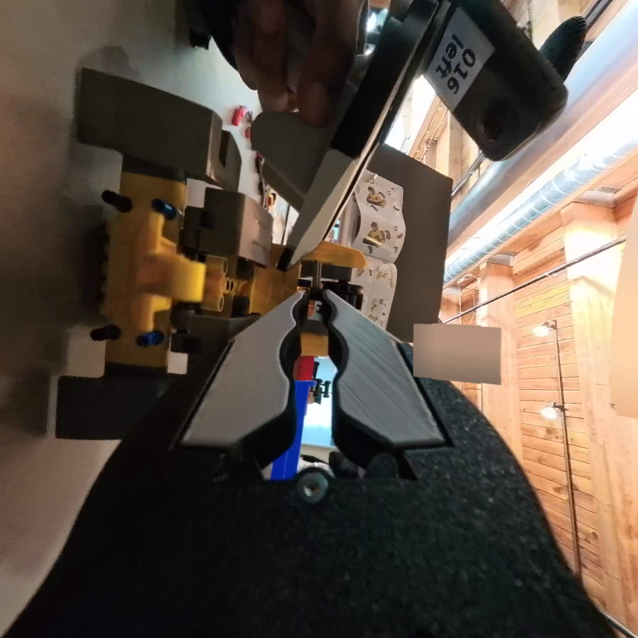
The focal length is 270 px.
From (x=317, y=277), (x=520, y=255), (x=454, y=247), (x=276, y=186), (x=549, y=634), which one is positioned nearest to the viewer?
(x=549, y=634)

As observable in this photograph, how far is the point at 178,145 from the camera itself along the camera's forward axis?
9.6cm

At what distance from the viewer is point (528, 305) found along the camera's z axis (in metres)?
3.350

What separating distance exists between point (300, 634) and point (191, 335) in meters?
0.092

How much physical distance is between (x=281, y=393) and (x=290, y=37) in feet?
0.606

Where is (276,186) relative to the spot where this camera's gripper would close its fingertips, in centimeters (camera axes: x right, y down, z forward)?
(-2.7, -7.0, 1.8)

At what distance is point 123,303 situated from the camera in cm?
9.7

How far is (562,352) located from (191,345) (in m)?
3.788

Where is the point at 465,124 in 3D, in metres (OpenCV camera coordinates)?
(0.097, -0.129, 0.178)

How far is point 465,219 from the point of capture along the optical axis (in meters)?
3.631

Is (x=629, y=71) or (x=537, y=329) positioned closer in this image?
(x=629, y=71)

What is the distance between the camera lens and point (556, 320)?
115.91 inches

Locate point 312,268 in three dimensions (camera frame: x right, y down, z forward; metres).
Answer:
(-0.004, -0.029, 0.153)

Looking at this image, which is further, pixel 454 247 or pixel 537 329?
pixel 454 247

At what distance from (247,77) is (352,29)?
68 mm

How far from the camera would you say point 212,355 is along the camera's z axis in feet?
0.298

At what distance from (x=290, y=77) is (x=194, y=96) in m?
0.058

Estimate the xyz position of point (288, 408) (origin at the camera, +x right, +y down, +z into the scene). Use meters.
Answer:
(-0.008, 0.024, 0.072)

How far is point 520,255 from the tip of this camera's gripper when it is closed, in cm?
447.7

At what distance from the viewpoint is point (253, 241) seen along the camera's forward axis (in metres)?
0.116

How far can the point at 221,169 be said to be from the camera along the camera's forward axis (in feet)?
0.355

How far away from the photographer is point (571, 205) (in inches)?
100.87

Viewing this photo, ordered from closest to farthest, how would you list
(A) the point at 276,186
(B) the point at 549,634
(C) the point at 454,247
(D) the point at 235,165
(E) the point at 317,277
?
(B) the point at 549,634
(D) the point at 235,165
(E) the point at 317,277
(A) the point at 276,186
(C) the point at 454,247

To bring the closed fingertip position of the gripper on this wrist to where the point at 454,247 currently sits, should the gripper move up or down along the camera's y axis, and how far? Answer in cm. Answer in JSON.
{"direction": "up", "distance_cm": 111.7}

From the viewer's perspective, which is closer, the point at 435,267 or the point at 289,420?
the point at 289,420

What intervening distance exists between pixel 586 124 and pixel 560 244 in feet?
3.873

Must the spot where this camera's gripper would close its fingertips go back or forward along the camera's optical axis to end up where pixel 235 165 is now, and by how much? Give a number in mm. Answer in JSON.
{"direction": "back", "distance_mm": 33}
